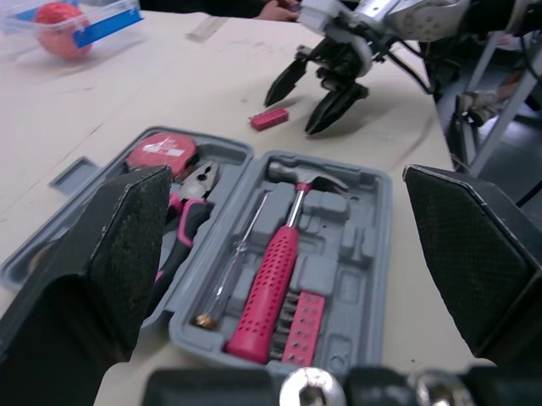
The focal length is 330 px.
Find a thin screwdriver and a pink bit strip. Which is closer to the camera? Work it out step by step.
Thin screwdriver: at (230, 278), depth ≈ 22.0 cm
Pink bit strip: at (298, 329), depth ≈ 18.8 cm
Compare the depths: 18.8 < 22.0
Answer: pink bit strip
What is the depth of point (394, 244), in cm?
25.2
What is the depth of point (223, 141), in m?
0.326
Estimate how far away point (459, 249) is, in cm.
7.2
